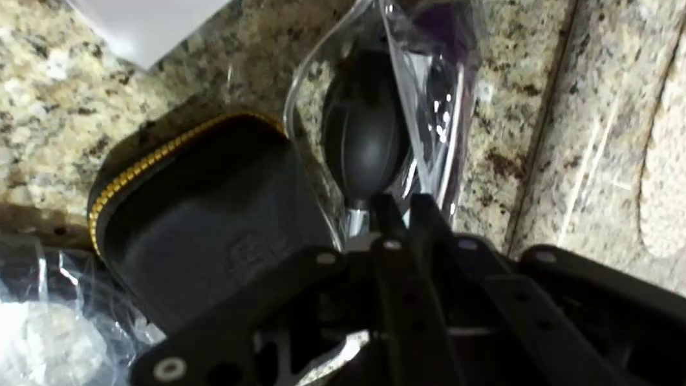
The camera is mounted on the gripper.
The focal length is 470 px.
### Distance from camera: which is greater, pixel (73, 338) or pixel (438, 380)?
Pixel (73, 338) is further away.

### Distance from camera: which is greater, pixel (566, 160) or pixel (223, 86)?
Pixel (566, 160) is further away.

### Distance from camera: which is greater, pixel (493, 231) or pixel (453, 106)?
Pixel (493, 231) is further away.

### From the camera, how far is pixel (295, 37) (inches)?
10.2 inches or so.

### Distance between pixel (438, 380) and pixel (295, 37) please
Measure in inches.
Just about 8.7 inches.

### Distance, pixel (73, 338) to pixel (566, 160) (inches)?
It's about 11.2 inches.

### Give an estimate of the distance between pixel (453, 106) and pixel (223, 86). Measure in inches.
About 4.8 inches.

